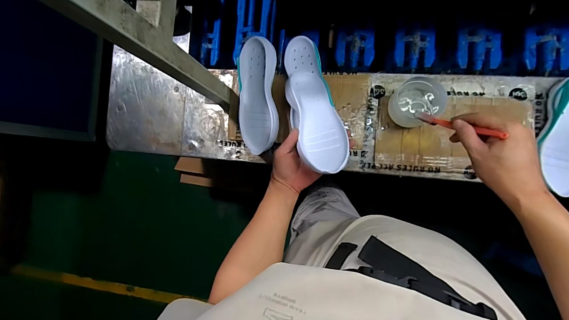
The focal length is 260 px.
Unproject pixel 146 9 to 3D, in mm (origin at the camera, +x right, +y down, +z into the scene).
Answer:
(-205, -223, 384)

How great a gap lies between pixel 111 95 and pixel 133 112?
0.081 metres

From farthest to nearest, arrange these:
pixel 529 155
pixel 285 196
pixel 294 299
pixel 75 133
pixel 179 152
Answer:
pixel 75 133, pixel 179 152, pixel 285 196, pixel 529 155, pixel 294 299

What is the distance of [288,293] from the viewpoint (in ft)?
0.789

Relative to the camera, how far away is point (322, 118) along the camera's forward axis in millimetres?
523

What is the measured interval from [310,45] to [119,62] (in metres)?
0.540

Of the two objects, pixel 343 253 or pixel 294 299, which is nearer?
pixel 294 299

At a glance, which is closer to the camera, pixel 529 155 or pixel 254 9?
pixel 529 155

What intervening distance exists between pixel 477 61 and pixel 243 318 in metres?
0.707

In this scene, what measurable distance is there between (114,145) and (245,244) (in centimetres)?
53.0

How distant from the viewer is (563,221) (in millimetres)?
297

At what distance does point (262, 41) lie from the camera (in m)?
0.561

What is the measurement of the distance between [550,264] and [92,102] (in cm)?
178.9

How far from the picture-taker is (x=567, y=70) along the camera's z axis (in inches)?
22.15

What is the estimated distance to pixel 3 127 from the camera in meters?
1.106

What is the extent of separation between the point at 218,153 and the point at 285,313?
0.492 meters

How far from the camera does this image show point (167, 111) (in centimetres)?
69.9

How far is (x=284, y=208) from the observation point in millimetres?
485

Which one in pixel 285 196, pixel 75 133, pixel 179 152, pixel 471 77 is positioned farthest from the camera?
pixel 75 133

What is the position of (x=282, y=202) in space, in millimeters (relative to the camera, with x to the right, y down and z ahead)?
(-3, 79, 485)

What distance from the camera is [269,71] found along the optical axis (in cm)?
57.4

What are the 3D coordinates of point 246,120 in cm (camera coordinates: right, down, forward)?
(-9.0, -9.4, 61.6)

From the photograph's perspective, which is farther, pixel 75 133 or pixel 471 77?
pixel 75 133
